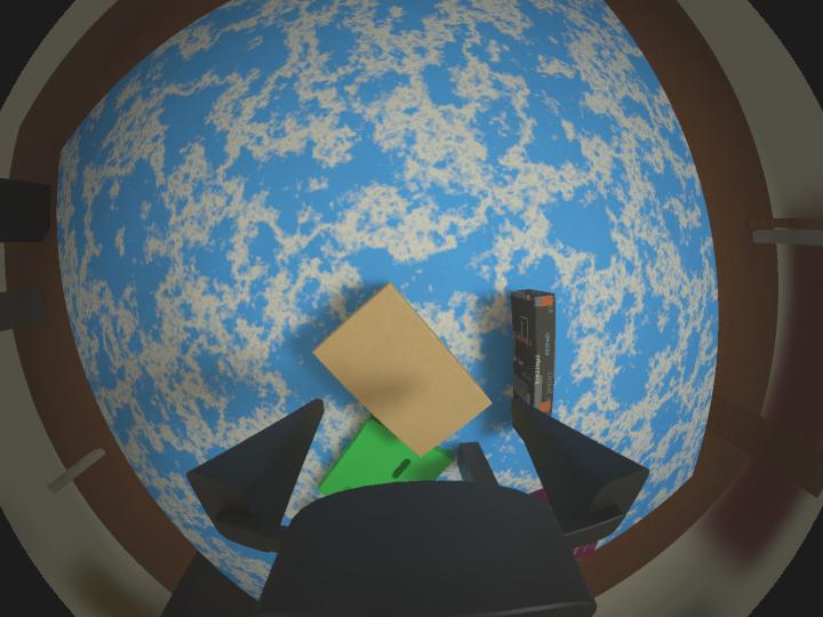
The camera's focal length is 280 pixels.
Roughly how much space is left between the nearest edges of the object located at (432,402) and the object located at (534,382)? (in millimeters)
37
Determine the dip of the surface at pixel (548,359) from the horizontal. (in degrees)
0
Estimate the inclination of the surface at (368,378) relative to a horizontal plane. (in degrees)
0
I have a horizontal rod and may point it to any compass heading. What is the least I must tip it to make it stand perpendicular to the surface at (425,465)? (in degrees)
90
